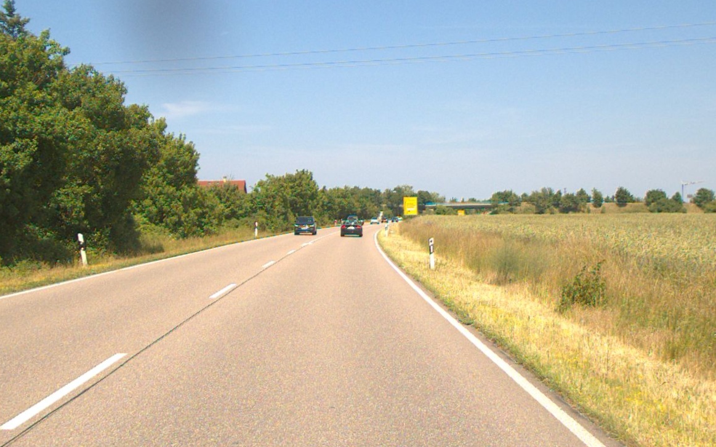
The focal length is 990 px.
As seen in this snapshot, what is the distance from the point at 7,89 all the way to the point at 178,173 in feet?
100

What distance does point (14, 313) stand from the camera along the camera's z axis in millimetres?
15970

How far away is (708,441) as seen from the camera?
22.4 feet

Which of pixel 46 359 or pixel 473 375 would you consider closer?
pixel 473 375

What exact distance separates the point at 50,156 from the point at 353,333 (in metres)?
21.1

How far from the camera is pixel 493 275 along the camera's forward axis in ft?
90.8

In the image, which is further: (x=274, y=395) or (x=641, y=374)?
(x=641, y=374)

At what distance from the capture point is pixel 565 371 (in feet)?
31.9

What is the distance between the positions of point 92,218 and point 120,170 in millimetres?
2743

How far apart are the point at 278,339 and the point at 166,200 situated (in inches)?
1862

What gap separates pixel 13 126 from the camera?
2930cm

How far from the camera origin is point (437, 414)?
786cm

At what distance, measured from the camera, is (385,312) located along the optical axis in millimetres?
16655

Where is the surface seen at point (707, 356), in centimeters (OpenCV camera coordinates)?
(422, 154, 1204)

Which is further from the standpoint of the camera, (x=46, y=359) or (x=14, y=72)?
(x=14, y=72)

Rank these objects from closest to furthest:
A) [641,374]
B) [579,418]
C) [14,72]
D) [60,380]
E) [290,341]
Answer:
[579,418]
[60,380]
[641,374]
[290,341]
[14,72]

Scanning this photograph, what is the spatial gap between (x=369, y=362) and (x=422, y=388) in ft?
5.58

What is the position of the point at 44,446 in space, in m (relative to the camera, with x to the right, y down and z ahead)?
(-2.16, 1.46, 6.83)

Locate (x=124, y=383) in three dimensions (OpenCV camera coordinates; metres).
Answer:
(-2.18, 1.43, 9.25)

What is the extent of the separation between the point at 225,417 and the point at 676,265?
16.9 m

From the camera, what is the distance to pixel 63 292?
20715mm

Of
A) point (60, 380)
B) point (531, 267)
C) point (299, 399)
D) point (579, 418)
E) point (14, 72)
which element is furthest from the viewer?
point (14, 72)

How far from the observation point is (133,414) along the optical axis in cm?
781
